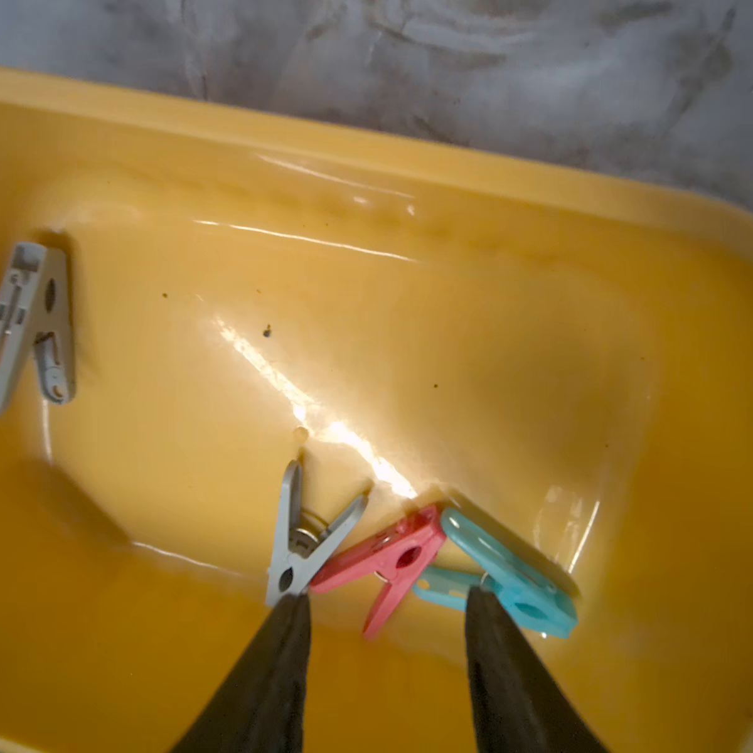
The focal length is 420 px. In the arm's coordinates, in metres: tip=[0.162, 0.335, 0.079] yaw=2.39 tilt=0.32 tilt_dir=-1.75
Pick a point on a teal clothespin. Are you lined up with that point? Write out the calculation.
Teal clothespin: at (513, 581)
Where the gripper would land: (422, 491)
Error right in the image ≈ 0.032 m
Error up in the image ≈ -0.023 m
Image right, in the arm's axes = (cos(yaw), sin(yaw)) = (cos(2.39), sin(2.39)) = (-0.731, 0.683)
Image up, in the arm's axes = (-sin(yaw), cos(yaw)) = (-0.683, -0.731)
Move = error right × image right + error up × image up = 0.032 × (-0.731, 0.683) + (-0.023) × (-0.683, -0.731) = (-0.008, 0.039) m
Goal = tip + move = (0.162, 0.335) + (-0.008, 0.039) = (0.154, 0.374) m
Length of the move = √((-0.008)² + 0.039²) = 0.040 m
Lined up (within 0.02 m)? 0.040 ≥ 0.02, so no
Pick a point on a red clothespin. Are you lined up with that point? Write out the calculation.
Red clothespin: at (386, 554)
Where the gripper would land: (422, 491)
Error right in the image ≈ -0.011 m
Error up in the image ≈ -0.018 m
Image right, in the arm's axes = (cos(yaw), sin(yaw)) = (cos(2.39), sin(2.39)) = (-0.731, 0.683)
Image up, in the arm's axes = (-sin(yaw), cos(yaw)) = (-0.683, -0.731)
Move = error right × image right + error up × image up = -0.011 × (-0.731, 0.683) + (-0.018) × (-0.683, -0.731) = (0.020, 0.006) m
Goal = tip + move = (0.162, 0.335) + (0.020, 0.006) = (0.182, 0.341) m
Length of the move = √(0.020² + 0.006²) = 0.021 m
Lined up (within 0.02 m)? 0.021 ≥ 0.02, so no
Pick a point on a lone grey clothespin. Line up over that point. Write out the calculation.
Lone grey clothespin: at (21, 330)
Where the gripper would land: (422, 491)
Error right in the image ≈ -0.131 m
Error up in the image ≈ 0.053 m
Image right, in the arm's axes = (cos(yaw), sin(yaw)) = (cos(2.39), sin(2.39)) = (-0.731, 0.683)
Image up, in the arm's axes = (-sin(yaw), cos(yaw)) = (-0.683, -0.731)
Move = error right × image right + error up × image up = -0.131 × (-0.731, 0.683) + 0.053 × (-0.683, -0.731) = (0.060, -0.128) m
Goal = tip + move = (0.162, 0.335) + (0.060, -0.128) = (0.222, 0.207) m
Length of the move = √(0.060² + (-0.128)²) = 0.141 m
Lined up before moving (within 0.02 m)? 0.141 ≥ 0.02, so no
